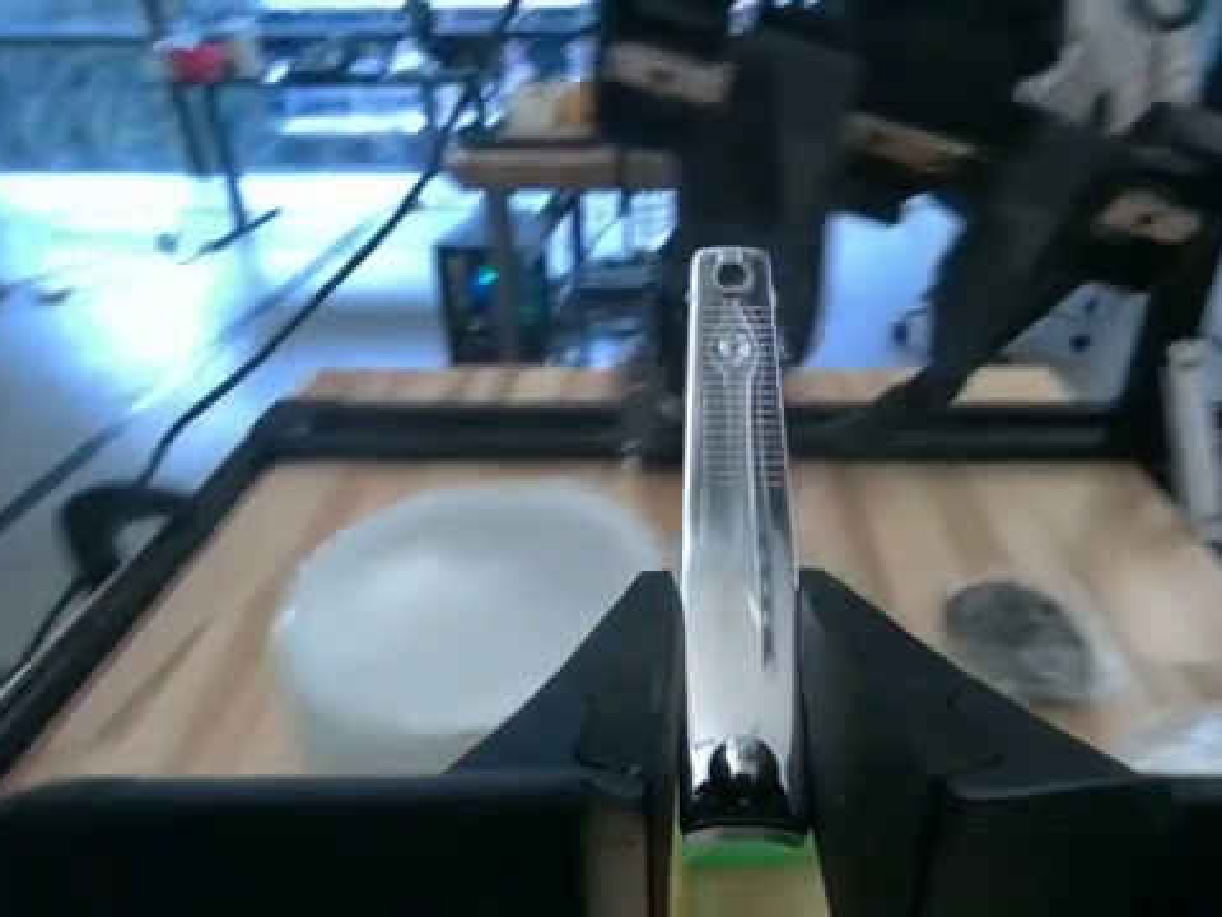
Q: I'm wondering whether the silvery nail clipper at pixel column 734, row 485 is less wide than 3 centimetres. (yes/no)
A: Yes.
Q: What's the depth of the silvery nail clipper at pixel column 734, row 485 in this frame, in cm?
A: Estimated at 10.8 centimetres.
